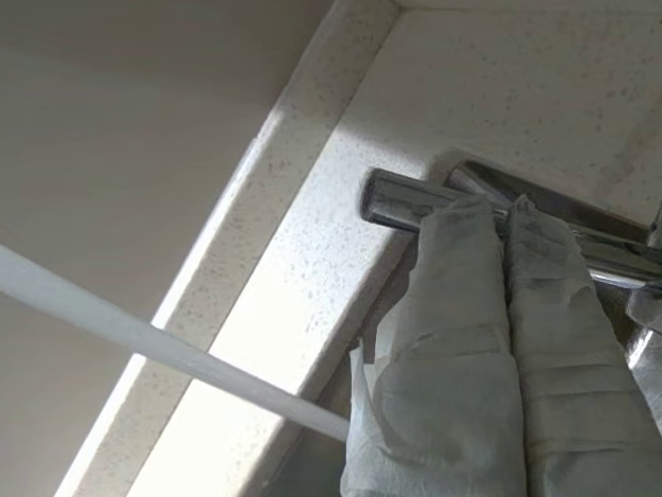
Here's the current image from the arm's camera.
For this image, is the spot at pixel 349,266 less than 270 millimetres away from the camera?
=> no
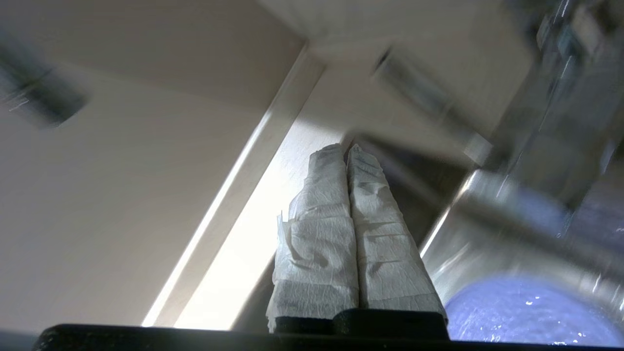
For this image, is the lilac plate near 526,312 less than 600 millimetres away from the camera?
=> yes
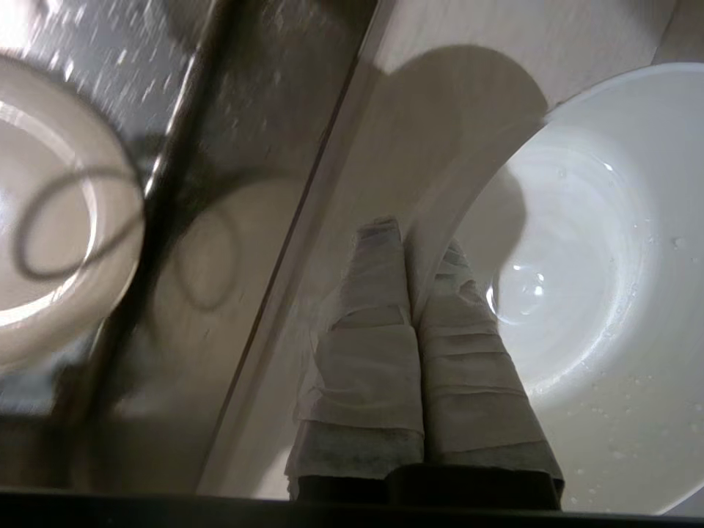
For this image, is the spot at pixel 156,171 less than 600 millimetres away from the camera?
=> yes
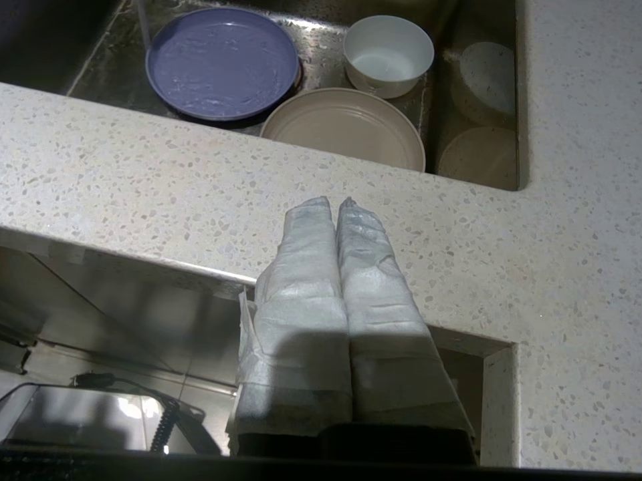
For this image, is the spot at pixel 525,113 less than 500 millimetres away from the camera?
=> yes
